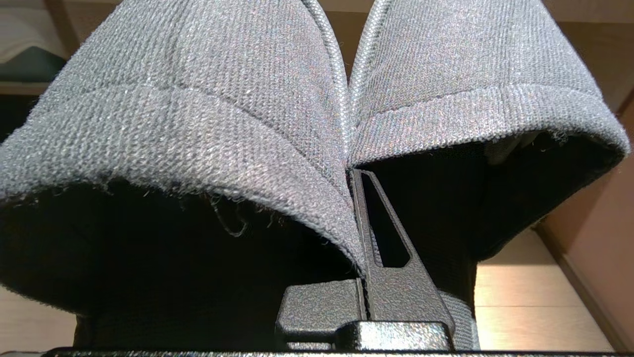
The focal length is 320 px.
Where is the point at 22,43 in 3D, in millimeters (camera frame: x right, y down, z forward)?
(-601, -277, 639)

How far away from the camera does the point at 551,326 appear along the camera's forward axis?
734 mm

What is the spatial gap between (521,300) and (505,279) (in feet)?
0.189

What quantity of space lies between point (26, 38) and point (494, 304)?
3.898ft

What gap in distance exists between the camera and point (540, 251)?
0.890 metres

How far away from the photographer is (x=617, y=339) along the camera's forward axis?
71.0cm

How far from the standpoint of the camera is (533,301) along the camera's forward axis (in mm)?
779

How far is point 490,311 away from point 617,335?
26.6 centimetres

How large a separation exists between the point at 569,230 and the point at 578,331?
286mm

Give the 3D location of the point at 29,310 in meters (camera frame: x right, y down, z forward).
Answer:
(-0.690, 0.312, 0.753)

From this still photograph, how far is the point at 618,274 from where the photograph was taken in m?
0.748

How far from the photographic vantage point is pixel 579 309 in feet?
2.504

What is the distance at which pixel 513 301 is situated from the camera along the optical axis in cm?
77.8

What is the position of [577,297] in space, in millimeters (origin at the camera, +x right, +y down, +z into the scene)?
(647, 293, 787)

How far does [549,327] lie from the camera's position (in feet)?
2.402

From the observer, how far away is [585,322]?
0.740 metres
